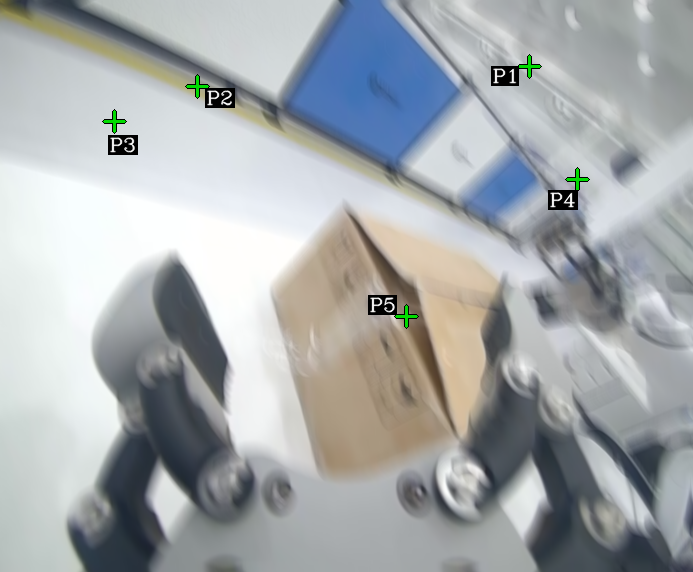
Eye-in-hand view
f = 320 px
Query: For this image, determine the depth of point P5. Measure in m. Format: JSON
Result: {"result_m": 0.28}
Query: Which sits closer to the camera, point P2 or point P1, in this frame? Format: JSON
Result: {"result": "point P2"}
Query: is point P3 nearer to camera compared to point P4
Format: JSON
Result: {"result": true}
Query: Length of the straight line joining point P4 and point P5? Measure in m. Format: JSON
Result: {"result_m": 7.79}
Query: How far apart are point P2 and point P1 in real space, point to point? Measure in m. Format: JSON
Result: {"result_m": 6.30}
